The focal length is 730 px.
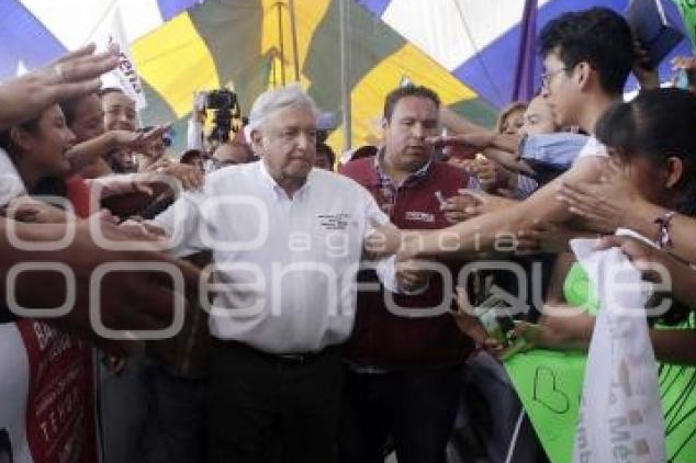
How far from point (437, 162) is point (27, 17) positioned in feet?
22.8

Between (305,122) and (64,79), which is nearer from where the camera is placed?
(64,79)

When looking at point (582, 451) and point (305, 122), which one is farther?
point (305, 122)

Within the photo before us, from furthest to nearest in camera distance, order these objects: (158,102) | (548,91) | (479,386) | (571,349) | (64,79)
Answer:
(158,102) → (479,386) → (548,91) → (571,349) → (64,79)

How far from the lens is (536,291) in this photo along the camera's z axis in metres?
2.79

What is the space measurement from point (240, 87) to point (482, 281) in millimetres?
11325

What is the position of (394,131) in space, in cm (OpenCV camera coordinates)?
(20, -43, 314)

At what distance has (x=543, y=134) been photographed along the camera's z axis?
9.27 feet

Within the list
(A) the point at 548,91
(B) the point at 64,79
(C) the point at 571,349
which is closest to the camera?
(B) the point at 64,79

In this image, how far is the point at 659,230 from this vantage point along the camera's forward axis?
1.61m

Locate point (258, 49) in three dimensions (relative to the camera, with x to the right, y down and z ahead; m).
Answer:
(-1.67, -3.38, 13.60)

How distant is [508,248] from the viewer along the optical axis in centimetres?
240

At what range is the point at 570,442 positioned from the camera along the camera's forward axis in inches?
80.7

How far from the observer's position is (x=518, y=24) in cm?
1034

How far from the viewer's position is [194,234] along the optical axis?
275cm

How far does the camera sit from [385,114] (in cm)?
334

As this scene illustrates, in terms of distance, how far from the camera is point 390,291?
286 cm

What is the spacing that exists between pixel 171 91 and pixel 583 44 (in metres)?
10.5

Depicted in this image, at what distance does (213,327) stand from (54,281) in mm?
1899

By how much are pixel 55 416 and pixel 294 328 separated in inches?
35.1

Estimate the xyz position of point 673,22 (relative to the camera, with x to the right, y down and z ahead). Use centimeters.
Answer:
(106, -68, 245)

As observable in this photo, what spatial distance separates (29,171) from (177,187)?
59cm

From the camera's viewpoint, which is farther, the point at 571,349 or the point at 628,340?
the point at 571,349
